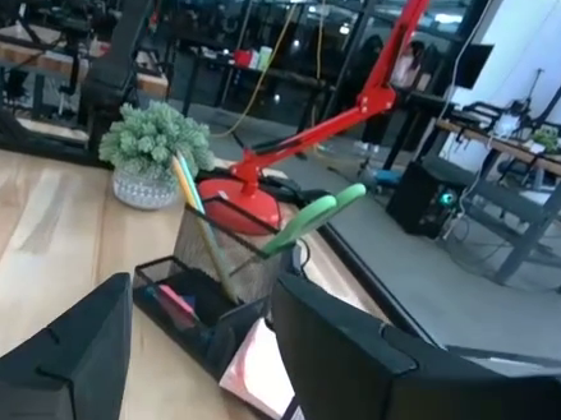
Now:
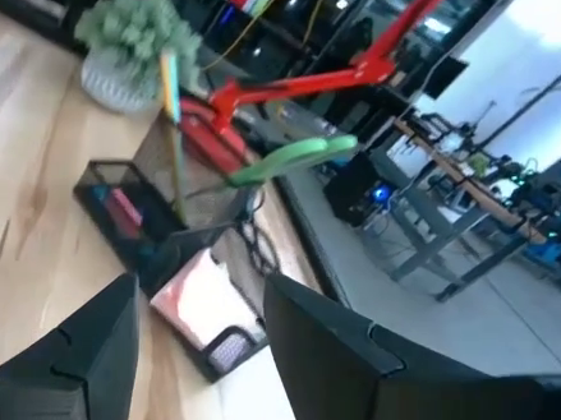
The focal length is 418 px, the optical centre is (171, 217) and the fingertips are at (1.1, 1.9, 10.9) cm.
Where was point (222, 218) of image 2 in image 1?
[268, 285]
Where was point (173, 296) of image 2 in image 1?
[238, 374]
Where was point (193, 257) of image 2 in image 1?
[249, 331]
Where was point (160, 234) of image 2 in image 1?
[214, 316]
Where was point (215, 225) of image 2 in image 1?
[263, 294]
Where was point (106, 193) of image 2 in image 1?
[156, 290]
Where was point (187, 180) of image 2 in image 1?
[225, 260]
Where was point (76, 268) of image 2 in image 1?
[144, 367]
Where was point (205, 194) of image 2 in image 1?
[246, 267]
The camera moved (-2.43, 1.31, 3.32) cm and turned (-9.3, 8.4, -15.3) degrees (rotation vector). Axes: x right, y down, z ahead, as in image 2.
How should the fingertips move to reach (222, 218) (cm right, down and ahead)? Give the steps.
In image 1: (268, 285)
Lens distortion: small
Without the rotation = (268, 285) rotated by (9.3, -8.4, 15.3) degrees = (193, 231)
Shift in x = 193 - 222 = -29 px
Pixels from centre = 193 - 171 = 22 px
Depth = (focal length × move right - pixels from centre × move ahead) / shift = (418 × (-2.43) - 22 × 3.32) / (-29) = (-1015.74 - 73.04) / (-29) = -1088.78 / (-29) = 37.5 cm
Right of the camera = (x - centre x) × depth / focal length = (222 - 171) × 37.5 / 418 = 4.6 cm
Down from the camera = (y - centre y) × depth / focal length = (218 - 217) × 37.5 / 418 = 0.1 cm
Offset = (right, down, depth) - fingertips = (4.6, 0.1, 37.5) - (1.1, 1.9, 10.9) = (3.5, -1.8, 26.6) cm
Between the fingers? no
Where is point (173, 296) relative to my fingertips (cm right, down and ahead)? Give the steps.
In image 1: (238, 374)
Lens distortion: small
Without the rotation = (238, 374) rotated by (9.3, -8.4, 15.3) degrees = (142, 304)
Shift in x = 142 - 173 = -31 px
Pixels from centre = 142 - 171 = -29 px
Depth = (focal length × move right - pixels from centre × move ahead) / shift = (418 × (-2.43) - (-29) × 3.32) / (-31) = (-1015.74 - (-96.28)) / (-31) = -919.46 / (-31) = 29.7 cm
Right of the camera = (x - centre x) × depth / focal length = (173 - 171) × 29.7 / 418 = 0.1 cm
Down from the camera = (y - centre y) × depth / focal length = (296 - 217) × 29.7 / 418 = 5.6 cm
Offset = (right, down, depth) - fingertips = (0.1, 5.6, 29.7) - (1.1, 1.9, 10.9) = (-1.0, 3.7, 18.8) cm
Between the fingers? no
